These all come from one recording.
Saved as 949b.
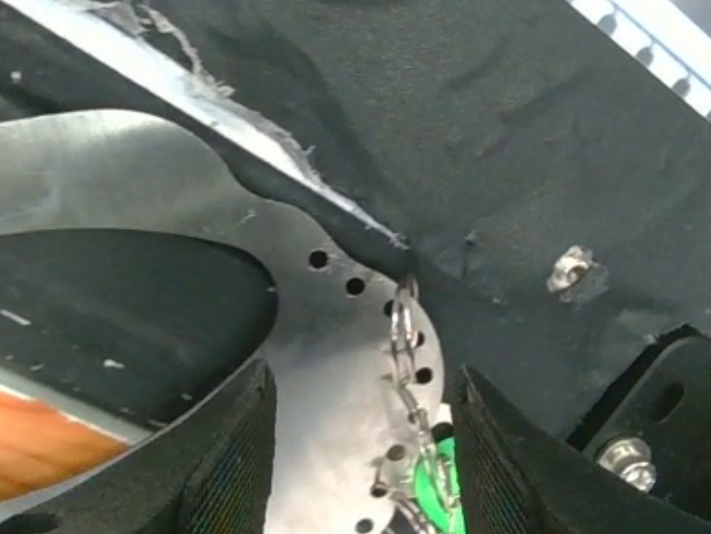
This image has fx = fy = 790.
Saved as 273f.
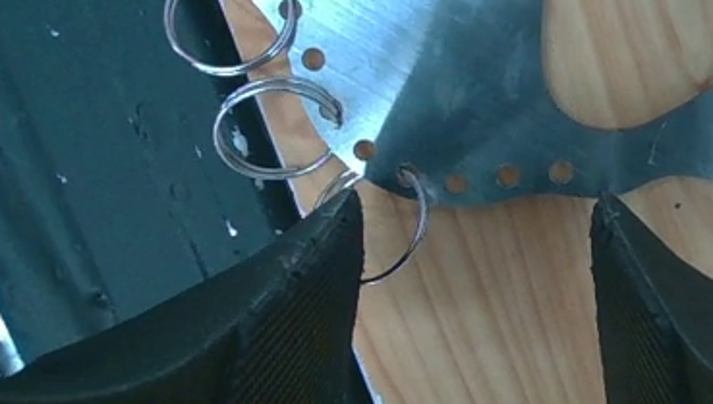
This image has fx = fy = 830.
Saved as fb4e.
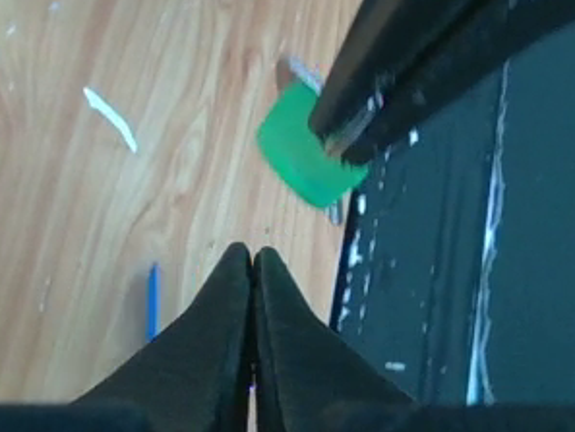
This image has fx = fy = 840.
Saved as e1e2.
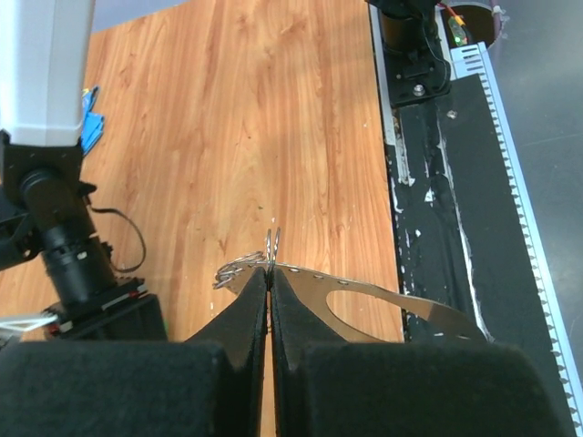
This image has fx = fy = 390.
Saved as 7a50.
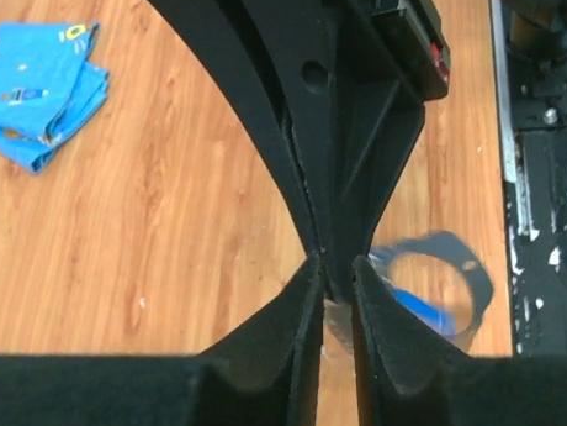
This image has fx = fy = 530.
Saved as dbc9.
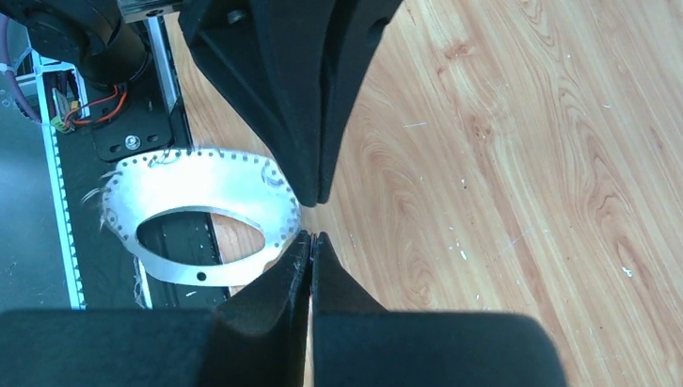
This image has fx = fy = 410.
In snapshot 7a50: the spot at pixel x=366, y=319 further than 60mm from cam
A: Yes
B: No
A
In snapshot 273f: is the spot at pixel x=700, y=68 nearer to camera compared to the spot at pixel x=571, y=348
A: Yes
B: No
A
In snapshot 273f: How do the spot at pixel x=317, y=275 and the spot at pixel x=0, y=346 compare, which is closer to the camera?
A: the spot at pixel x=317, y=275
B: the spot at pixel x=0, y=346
A
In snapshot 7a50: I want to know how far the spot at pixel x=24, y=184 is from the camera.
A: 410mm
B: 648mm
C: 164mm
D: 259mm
B
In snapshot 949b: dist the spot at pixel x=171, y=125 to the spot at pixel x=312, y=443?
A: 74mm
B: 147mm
A
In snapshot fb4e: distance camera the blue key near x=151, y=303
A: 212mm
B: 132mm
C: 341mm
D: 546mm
C
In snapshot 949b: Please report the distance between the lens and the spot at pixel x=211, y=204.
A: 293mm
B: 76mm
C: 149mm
C
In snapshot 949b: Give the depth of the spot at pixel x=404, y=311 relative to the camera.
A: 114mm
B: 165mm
B
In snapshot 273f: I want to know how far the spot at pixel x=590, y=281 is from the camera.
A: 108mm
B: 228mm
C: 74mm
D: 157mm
D
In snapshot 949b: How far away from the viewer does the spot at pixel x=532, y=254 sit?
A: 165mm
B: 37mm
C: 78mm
A
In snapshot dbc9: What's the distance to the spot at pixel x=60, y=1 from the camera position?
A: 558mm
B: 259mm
B
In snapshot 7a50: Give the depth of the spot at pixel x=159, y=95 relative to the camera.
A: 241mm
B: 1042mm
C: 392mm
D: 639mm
D
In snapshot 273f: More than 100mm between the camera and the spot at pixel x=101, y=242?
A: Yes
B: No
A
